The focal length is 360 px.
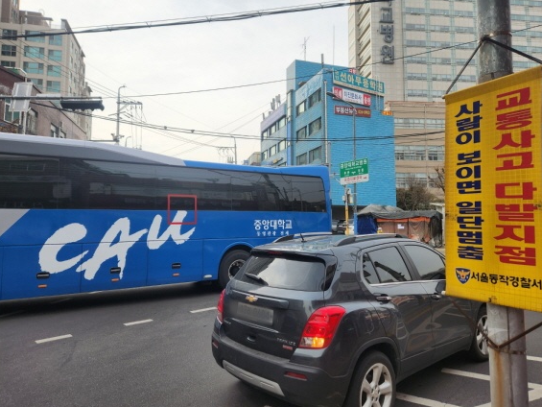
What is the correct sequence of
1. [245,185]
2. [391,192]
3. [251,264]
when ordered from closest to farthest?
[251,264] < [245,185] < [391,192]

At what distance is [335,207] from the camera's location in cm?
4751

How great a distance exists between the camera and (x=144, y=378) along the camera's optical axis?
419 cm

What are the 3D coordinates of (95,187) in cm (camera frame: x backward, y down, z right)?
(-767, -34, -371)

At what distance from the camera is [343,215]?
47.7 m

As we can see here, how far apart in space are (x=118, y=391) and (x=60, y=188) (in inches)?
191

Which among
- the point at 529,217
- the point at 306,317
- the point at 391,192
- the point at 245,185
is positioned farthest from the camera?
the point at 391,192

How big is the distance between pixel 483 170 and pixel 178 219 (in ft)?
23.6

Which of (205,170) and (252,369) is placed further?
(205,170)

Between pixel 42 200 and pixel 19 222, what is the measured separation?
22.0 inches

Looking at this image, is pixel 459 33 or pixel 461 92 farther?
pixel 459 33

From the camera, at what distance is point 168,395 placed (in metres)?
3.77

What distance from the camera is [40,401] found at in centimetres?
364

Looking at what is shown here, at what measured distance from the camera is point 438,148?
2539 inches

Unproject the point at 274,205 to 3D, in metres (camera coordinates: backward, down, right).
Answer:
(-10.24, 0.07, 0.11)

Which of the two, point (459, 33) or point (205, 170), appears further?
point (459, 33)

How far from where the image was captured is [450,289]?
2.82 meters

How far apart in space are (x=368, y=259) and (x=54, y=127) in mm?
40776

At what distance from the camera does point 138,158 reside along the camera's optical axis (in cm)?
827

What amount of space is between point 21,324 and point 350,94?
42887 millimetres

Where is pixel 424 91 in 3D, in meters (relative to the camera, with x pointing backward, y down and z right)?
(-71.65, -22.09, 30.32)

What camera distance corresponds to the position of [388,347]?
3.32 metres

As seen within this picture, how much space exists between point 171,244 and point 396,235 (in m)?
5.71
